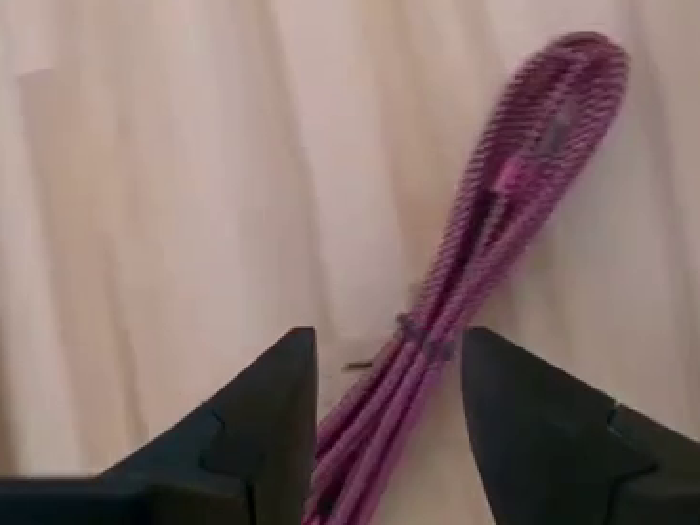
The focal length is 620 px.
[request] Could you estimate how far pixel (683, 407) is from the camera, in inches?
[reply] 5.9
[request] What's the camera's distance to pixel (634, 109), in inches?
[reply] 6.0
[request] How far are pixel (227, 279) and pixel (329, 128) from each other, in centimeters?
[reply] 5.3
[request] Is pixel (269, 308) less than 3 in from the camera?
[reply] no
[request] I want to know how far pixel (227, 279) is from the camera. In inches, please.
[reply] 7.2
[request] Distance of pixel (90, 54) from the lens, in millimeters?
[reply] 198
